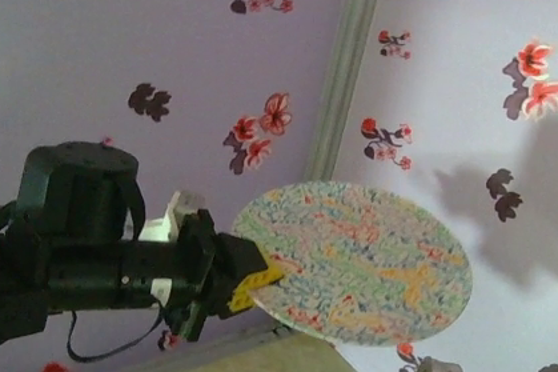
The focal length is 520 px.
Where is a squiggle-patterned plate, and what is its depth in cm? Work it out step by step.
Position in the image: (378, 274)
Edge pixels: (279, 263), (468, 263)
Size in the image = 468 − 279 = 189 px
Actual size ≈ 20.2 cm
Depth = focal length × actual size ÷ size in the image = 520 × 20.2 ÷ 189 = 55.6 cm
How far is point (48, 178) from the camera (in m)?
0.33
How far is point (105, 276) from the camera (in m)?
0.38
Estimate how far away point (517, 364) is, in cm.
66.8
